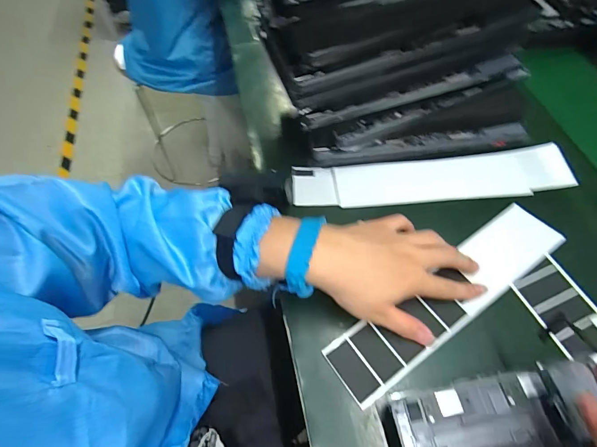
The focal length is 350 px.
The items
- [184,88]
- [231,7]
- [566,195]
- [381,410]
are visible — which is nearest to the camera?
[381,410]

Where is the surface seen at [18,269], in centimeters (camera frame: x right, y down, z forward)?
(-20.2, 3.3, 25.5)

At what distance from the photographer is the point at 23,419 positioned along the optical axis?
19.4 cm

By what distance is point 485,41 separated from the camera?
0.349m

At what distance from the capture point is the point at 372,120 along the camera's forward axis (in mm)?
399

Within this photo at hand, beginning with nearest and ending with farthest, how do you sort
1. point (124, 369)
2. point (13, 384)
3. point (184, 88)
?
point (13, 384) → point (124, 369) → point (184, 88)

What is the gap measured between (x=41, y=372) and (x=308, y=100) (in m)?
0.297

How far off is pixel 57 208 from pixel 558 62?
0.701 metres

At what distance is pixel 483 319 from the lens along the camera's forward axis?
33.0 centimetres

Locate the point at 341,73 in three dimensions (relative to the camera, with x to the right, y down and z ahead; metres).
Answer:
(0.040, -0.141, 0.329)

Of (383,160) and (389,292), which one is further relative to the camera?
(383,160)

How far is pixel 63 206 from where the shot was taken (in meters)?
0.287

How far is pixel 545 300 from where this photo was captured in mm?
338

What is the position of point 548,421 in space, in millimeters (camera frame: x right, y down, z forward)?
(189, 150, 265)

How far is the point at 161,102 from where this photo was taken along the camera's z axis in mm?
1508

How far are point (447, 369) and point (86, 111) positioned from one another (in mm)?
1823

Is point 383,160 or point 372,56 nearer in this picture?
point 372,56

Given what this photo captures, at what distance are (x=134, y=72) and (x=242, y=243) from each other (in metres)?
0.923

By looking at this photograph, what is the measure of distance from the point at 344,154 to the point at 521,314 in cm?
23.8

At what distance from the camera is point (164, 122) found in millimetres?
1552

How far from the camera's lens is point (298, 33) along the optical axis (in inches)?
11.44

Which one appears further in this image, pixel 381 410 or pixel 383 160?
pixel 383 160
